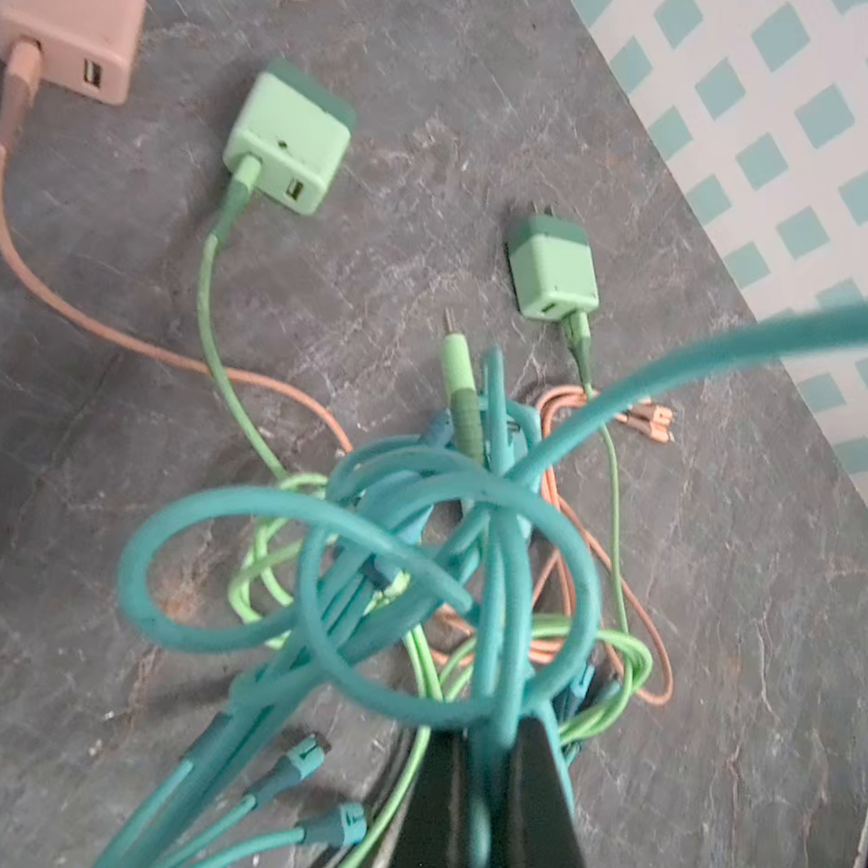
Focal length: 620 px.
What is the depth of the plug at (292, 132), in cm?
25.1
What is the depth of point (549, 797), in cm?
7.5
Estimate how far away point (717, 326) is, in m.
0.438
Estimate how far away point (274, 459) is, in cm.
22.2
